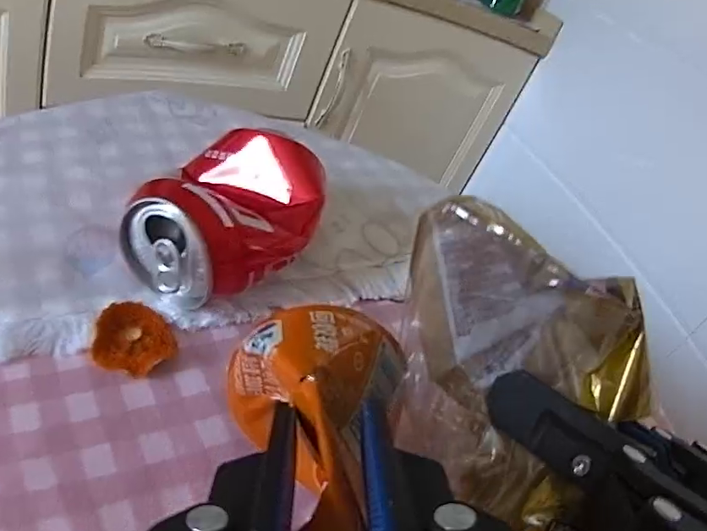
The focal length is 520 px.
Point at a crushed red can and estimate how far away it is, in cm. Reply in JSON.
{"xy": [228, 229], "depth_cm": 20.6}
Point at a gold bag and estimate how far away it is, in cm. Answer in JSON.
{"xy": [499, 305], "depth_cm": 16.4}
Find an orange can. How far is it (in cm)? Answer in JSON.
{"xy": [313, 363], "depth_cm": 13.0}
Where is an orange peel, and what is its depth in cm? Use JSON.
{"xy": [132, 338], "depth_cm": 20.8}
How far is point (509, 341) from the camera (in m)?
0.160
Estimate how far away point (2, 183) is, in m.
0.246
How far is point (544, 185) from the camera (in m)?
0.893
